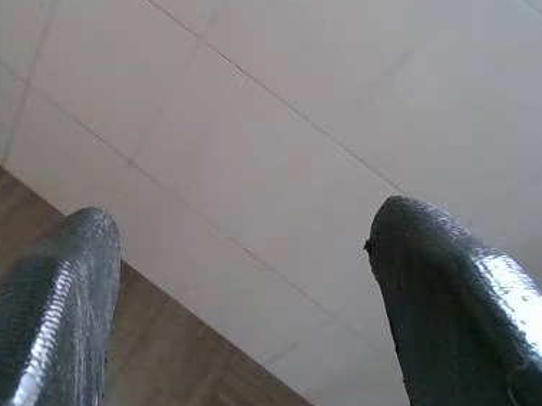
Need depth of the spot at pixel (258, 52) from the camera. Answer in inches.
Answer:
28.4 inches.
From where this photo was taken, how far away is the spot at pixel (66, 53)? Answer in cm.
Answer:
82.0 centimeters.
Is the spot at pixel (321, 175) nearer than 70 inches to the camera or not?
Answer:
Yes.
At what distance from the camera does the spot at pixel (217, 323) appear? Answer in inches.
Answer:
41.8 inches.
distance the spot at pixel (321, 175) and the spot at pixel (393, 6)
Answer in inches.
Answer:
9.6 inches.
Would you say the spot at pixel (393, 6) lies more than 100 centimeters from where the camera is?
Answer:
No.
